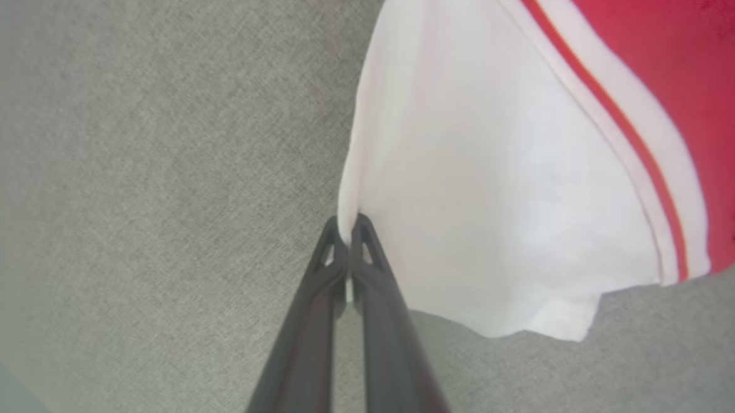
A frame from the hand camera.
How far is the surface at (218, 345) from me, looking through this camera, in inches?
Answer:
Roughly 6.7 inches.
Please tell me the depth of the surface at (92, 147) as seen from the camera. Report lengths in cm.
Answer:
Roughly 15.0 centimeters.
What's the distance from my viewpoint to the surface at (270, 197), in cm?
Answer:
Roughly 13.7 centimeters.
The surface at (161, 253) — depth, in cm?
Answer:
Roughly 15.9 centimeters.
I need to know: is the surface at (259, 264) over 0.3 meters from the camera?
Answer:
Nope.
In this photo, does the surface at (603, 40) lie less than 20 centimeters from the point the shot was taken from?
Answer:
Yep.
